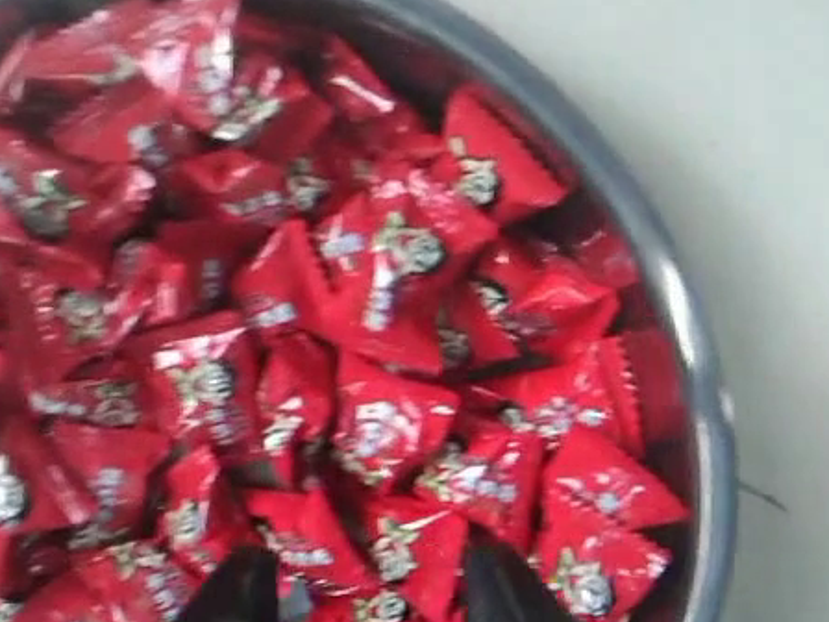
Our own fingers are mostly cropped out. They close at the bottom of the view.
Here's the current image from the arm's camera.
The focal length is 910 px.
How far forward, along the gripper's axis, is the bowl at pixel (x=409, y=34) from the tips of the jaws? [cm] A rough figure will do. Write numbers in words.

nine centimetres

Horizontal and vertical move so the jaws point at the bowl at pixel (x=409, y=34)? [cm] A rough figure will do. Write numbers in words.

one centimetre right, then seven centimetres up

